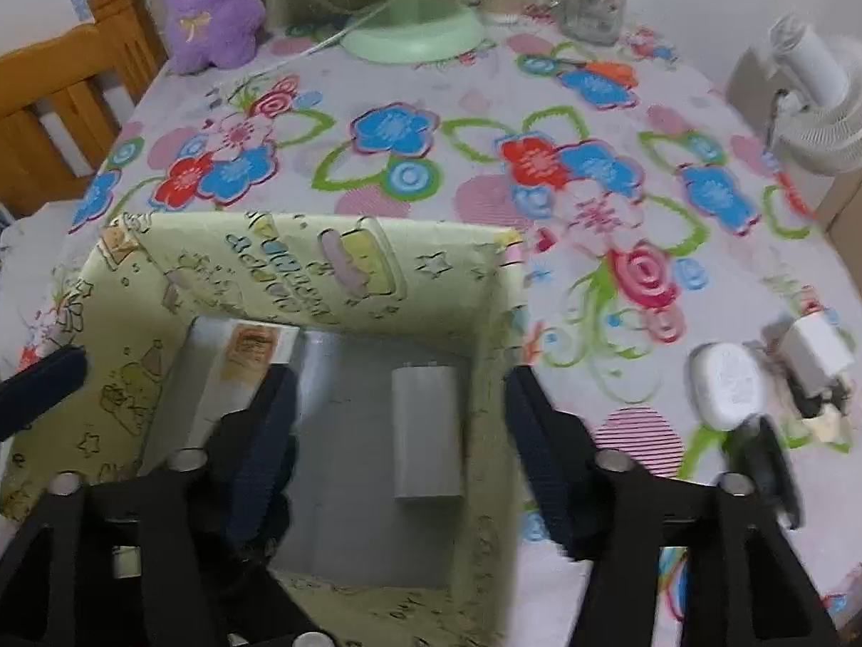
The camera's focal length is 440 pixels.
Query: To get to the white charger block seen at <424, 393>, must the purple plush move right or left in the picture?
Result: right
Query: To get to the white charger block seen at <424, 393>, does the purple plush need to travel up or down in the frame?
Result: down
Query: Is the white charger block seen at <424, 393> less than 4 centimetres wide from edge to edge?
Result: yep
